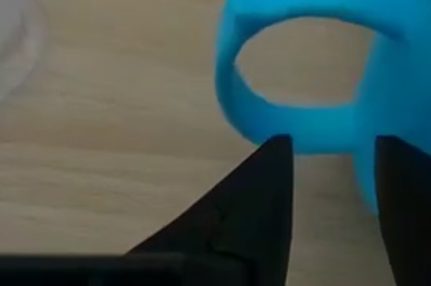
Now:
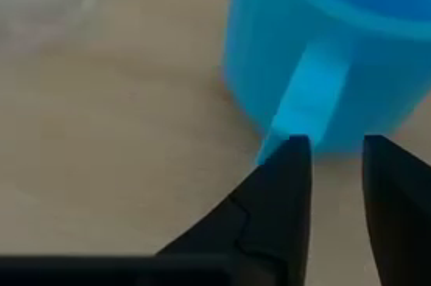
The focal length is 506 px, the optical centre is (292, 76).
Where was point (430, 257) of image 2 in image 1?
on the gripper
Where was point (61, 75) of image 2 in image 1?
out of view
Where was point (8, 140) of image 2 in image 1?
out of view
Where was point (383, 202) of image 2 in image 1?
on the gripper
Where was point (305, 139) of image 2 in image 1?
on the gripper
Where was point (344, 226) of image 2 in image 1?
out of view
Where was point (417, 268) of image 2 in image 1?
on the gripper
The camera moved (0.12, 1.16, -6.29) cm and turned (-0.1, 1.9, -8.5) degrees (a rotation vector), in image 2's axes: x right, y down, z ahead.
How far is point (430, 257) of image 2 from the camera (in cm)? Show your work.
In image 1: it moves with the camera, so can't triangulate
Estimated depth ~ 6.7 cm
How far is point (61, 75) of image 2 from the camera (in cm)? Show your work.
In image 1: out of view, so can't triangulate
Estimated depth ~ 20.6 cm
